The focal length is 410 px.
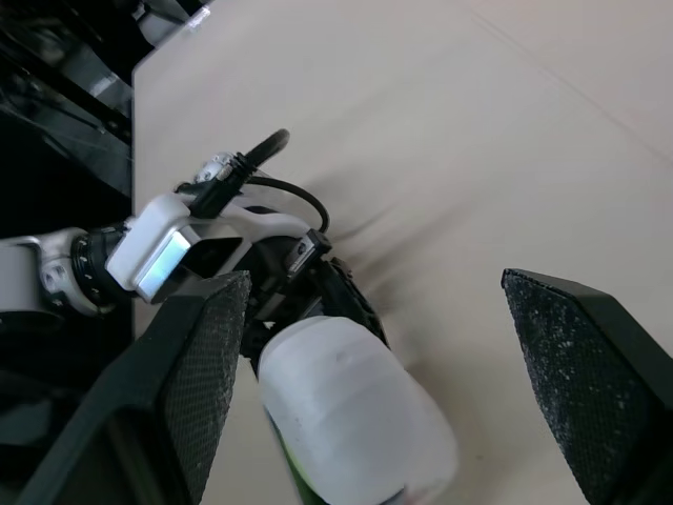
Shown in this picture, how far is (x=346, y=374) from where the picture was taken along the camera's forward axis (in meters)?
0.135

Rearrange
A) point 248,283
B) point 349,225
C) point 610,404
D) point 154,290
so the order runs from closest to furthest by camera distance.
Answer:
point 610,404 → point 248,283 → point 154,290 → point 349,225

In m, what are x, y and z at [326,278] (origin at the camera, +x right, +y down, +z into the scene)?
(-0.006, 0.012, 0.203)

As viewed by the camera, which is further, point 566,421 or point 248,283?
point 248,283

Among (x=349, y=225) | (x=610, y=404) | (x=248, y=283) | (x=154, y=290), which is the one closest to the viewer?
(x=610, y=404)

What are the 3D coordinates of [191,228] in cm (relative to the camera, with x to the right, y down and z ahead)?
(-5.9, -1.0, 16.4)

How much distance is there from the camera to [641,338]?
65 mm

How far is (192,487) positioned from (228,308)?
0.110ft

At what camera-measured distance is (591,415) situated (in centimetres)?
6.9

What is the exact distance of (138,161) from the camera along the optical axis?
0.484m

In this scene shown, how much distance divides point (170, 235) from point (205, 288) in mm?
92

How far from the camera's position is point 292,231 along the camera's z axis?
0.709 ft

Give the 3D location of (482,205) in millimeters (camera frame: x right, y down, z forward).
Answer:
(77, -26, 221)

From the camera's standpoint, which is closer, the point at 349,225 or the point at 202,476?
the point at 202,476

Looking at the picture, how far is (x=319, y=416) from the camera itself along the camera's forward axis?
12.8cm

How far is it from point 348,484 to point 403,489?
1.8cm

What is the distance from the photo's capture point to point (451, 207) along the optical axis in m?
0.231

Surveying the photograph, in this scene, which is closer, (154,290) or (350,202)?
(154,290)

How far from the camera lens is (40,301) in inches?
10.14

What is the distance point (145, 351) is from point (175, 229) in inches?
4.28

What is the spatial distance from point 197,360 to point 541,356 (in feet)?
0.223

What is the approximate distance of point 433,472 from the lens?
0.439ft
